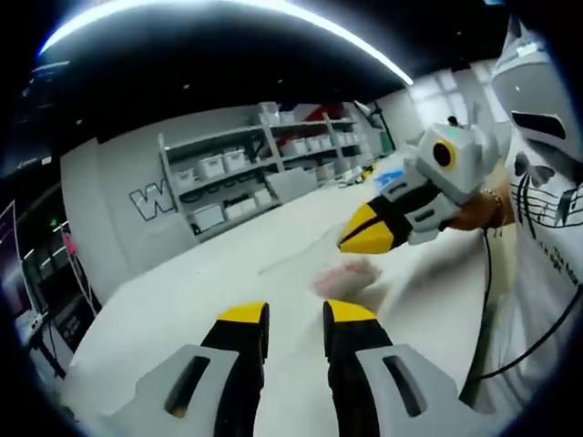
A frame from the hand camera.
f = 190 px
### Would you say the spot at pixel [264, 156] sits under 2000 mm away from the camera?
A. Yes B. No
B.

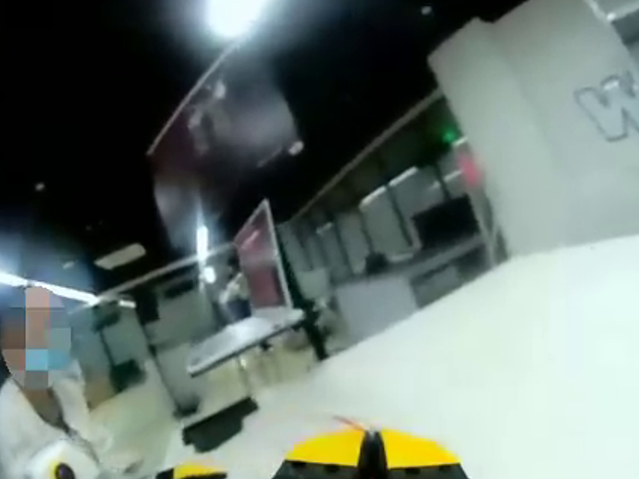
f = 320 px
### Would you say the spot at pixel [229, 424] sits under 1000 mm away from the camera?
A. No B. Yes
B.

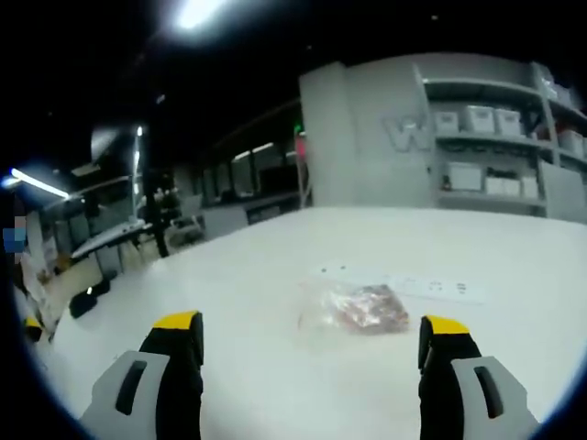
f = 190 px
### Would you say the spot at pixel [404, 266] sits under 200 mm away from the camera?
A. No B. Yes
A.

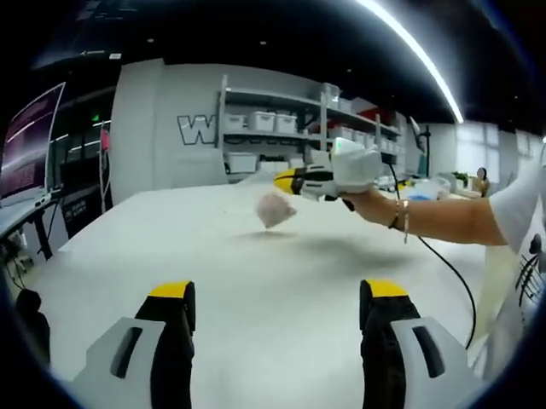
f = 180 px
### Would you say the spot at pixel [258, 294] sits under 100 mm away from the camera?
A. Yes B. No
B.

